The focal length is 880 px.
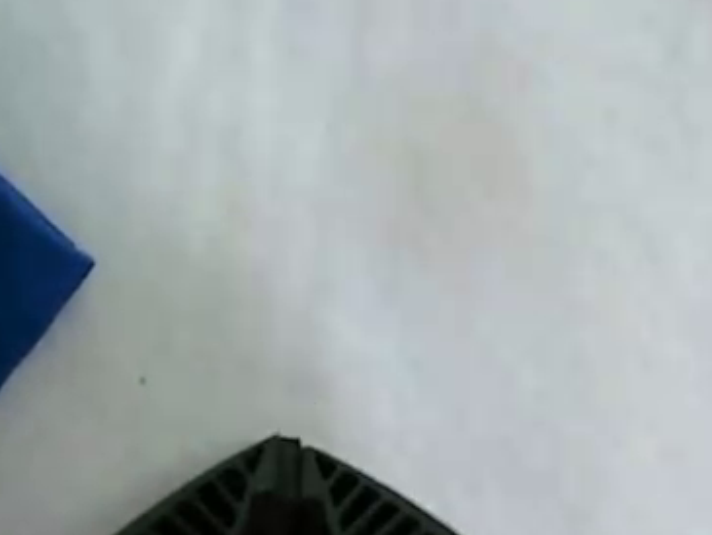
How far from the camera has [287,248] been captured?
0.125 meters

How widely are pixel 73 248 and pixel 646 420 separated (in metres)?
0.083

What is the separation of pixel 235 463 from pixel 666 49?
0.079 meters

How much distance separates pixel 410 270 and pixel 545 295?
0.062 feet

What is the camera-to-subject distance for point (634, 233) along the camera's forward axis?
120 mm

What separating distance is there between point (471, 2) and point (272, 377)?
58 mm

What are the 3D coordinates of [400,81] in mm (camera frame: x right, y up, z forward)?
(6, 25, 122)

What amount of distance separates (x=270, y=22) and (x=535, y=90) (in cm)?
3.7

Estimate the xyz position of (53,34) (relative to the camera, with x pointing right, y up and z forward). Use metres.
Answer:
(-0.042, 0.032, 0.126)

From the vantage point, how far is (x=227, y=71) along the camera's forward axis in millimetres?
124

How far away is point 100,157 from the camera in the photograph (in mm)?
127

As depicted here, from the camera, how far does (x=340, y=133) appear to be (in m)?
0.123

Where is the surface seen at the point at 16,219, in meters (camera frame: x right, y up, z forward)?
(-0.046, 0.006, 0.120)

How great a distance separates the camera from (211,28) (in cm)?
12.4

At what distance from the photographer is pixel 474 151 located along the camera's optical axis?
0.121 meters

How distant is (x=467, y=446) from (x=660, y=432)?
26mm

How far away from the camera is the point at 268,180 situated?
0.408 ft

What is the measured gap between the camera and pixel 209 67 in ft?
0.408
